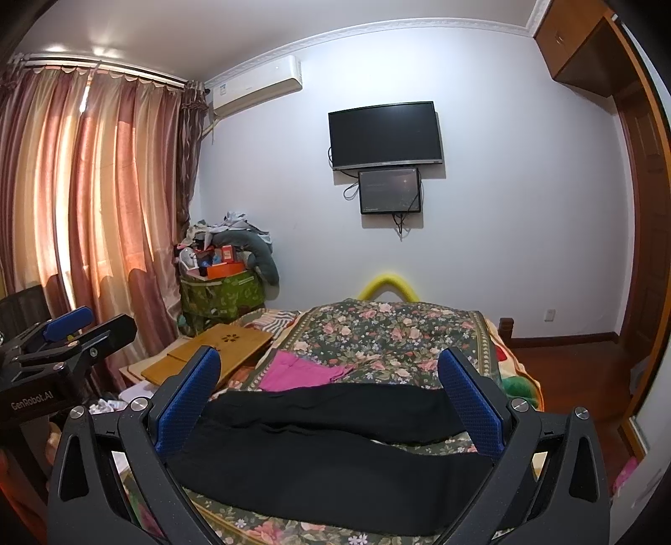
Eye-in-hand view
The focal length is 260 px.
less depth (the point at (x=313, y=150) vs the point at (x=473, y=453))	The point at (x=473, y=453).
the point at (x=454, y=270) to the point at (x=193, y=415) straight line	1.72 metres.
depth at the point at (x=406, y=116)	1.35 metres.
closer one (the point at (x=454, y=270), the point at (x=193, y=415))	The point at (x=193, y=415).
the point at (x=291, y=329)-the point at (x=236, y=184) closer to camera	The point at (x=291, y=329).
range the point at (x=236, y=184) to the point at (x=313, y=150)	0.74 metres.
